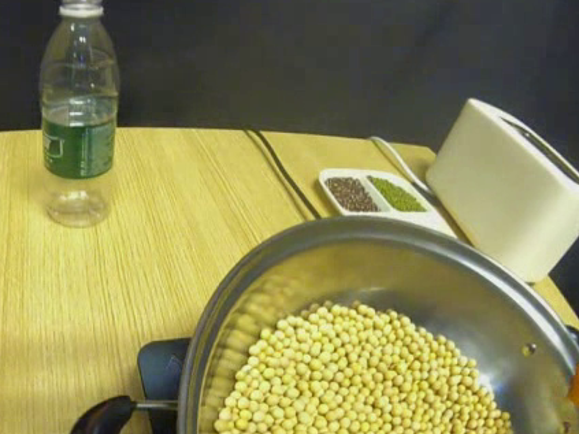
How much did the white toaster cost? Can't tell from the photo.
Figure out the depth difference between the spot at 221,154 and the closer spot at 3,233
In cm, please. 20.9 centimeters.
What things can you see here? A metal pan of pale beans, a clear bottle with a green label, a divided white dish of dark and green beans, a white toaster, cords and a wooden table.
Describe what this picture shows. A metal pan full of pale yellow beans is in the foreground of a wooden table, with a plastic bottle, a divided white dish and a white toaster behind it.
